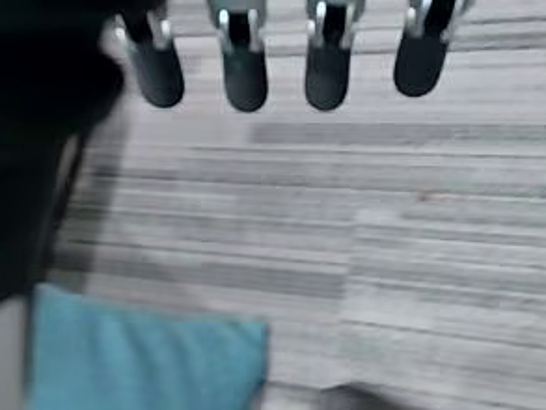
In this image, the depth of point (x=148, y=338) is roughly 53.9 centimetres.
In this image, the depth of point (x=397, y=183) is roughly 61.5 centimetres.
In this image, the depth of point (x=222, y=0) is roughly 14.7 centimetres.
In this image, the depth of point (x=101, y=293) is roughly 70.5 centimetres.
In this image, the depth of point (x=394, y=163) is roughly 62.3 centimetres.
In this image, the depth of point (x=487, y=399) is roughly 52.3 centimetres.
